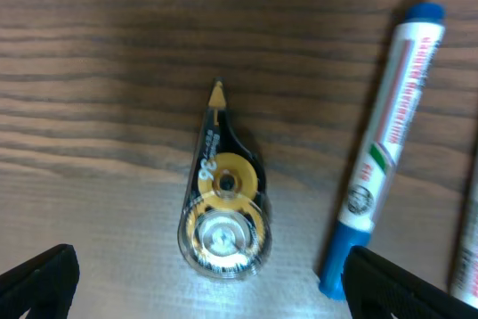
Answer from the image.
lateral offset of the marker near <417, 35> from the gripper fingers? Round it.
9cm right.

Along the gripper's forward direction, how far do the fingertips have left to the marker near <417, 35>? Round it.
6cm.

